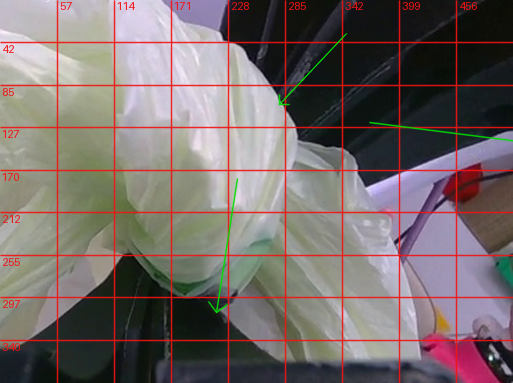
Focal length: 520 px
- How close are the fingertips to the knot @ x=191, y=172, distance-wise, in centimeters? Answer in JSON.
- {"answer_cm": 6.4}
